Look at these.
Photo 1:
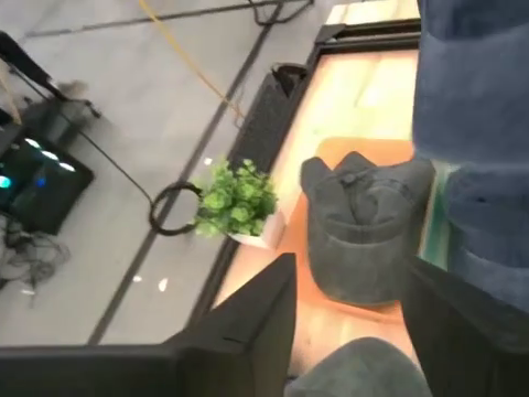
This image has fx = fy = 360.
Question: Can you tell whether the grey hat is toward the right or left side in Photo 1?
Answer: Right

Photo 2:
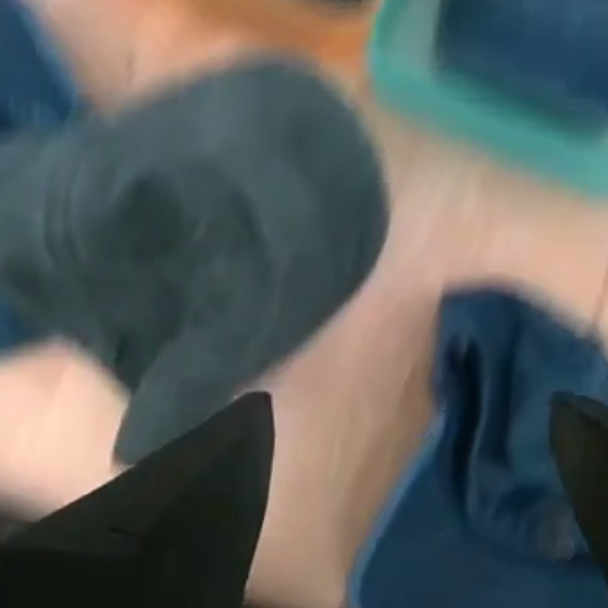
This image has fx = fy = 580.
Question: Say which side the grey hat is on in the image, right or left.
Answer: Left

